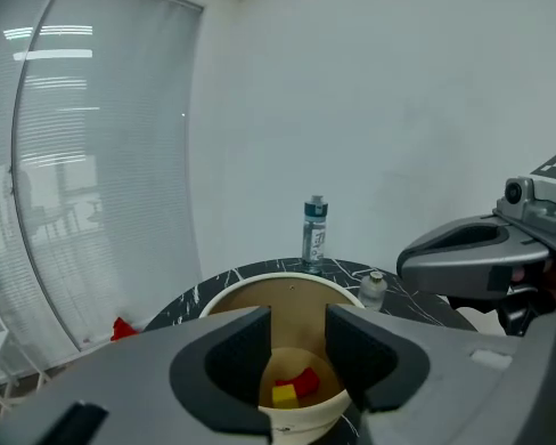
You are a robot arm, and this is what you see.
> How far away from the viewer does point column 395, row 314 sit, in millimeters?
349 mm
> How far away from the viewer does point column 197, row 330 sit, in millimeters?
73 mm
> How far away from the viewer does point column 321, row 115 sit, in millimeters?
662 mm
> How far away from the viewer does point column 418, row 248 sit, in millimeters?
106 mm
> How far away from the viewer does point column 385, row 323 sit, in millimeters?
66 mm
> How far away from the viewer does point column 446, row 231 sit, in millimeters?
108 mm
